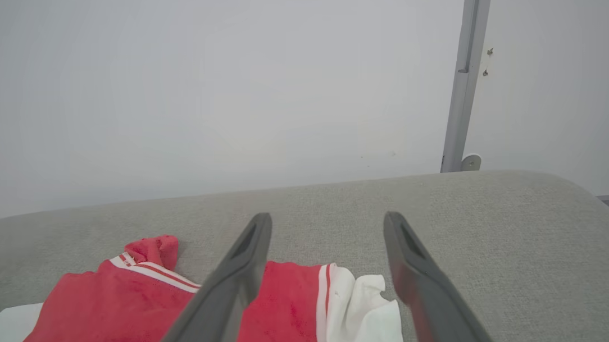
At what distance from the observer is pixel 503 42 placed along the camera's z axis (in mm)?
496

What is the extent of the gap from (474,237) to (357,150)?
30.8cm

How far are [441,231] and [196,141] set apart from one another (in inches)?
18.30

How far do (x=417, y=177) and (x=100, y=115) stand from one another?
22.61 inches

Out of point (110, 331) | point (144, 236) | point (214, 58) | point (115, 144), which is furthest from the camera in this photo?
point (115, 144)

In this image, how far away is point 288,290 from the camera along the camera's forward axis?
10.31 inches

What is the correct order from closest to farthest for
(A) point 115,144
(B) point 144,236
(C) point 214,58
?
(B) point 144,236
(C) point 214,58
(A) point 115,144

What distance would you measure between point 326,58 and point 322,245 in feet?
1.059

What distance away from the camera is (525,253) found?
264 millimetres

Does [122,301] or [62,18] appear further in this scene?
[62,18]

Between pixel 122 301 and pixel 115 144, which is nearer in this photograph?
pixel 122 301

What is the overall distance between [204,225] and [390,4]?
43.5 cm

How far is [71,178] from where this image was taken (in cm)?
61.0

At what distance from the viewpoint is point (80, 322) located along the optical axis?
233mm

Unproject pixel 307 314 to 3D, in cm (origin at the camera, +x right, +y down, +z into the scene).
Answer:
(0.3, 12.4, 23.8)

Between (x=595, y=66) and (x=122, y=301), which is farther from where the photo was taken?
(x=595, y=66)

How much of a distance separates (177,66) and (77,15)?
0.526ft

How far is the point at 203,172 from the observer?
1.965ft

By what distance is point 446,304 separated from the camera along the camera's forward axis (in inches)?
2.57

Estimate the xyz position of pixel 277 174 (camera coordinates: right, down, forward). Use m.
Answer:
(-0.057, 0.008, 0.601)

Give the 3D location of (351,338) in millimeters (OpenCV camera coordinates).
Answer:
(38, 135, 220)

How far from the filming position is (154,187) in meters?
0.620

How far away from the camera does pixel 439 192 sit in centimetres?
36.6
